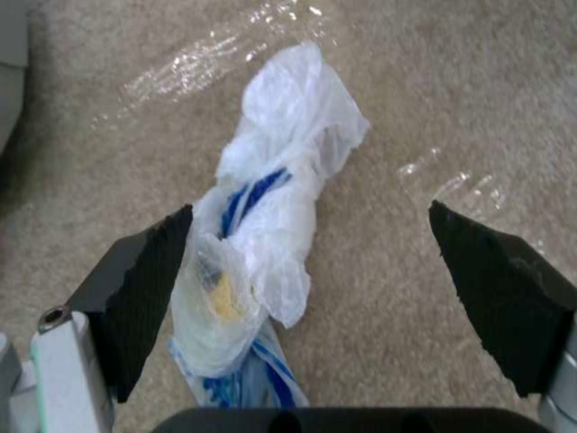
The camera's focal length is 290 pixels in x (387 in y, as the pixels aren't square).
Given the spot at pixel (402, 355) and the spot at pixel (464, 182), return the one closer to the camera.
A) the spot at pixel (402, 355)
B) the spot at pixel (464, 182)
A
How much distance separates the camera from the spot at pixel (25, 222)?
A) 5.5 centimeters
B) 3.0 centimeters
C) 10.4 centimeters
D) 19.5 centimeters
D
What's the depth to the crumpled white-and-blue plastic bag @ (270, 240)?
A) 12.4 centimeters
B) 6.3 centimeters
A
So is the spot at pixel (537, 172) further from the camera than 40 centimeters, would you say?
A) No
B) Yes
A
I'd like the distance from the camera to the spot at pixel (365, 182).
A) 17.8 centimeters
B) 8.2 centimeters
A
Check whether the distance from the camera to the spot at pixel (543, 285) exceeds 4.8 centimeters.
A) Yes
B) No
A
